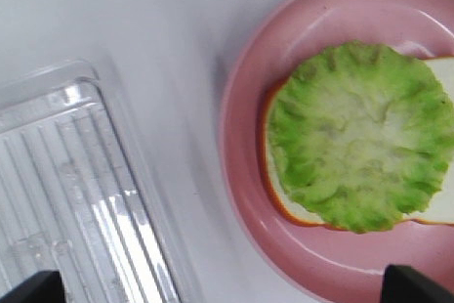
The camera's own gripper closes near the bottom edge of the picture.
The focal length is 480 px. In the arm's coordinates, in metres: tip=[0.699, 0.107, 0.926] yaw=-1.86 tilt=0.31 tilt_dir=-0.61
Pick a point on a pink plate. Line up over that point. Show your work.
Pink plate: pixel (409, 11)
Spot straight below the gripper: (185, 201)
Gap right in the image ≈ 0.140 m
Gap up in the image ≈ 0.125 m
Image right, in the arm's axes = (cos(yaw), sin(yaw)) = (cos(-1.86), sin(-1.86)) = (-0.285, -0.958)
Image up, in the arm's axes = (-sin(yaw), cos(yaw)) = (0.958, -0.285)
Move = gap right × image right + gap up × image up = 0.140 × (-0.285, -0.958) + 0.125 × (0.958, -0.285) = (0.080, -0.170) m
New position = tip + move = (0.699, 0.107) + (0.080, -0.170) = (0.779, -0.063) m
Distance to move = √(0.080² + (-0.170)²) = 0.188 m
Lined up to begin with (within 0.02 m)? 0.188 ≥ 0.02, so no
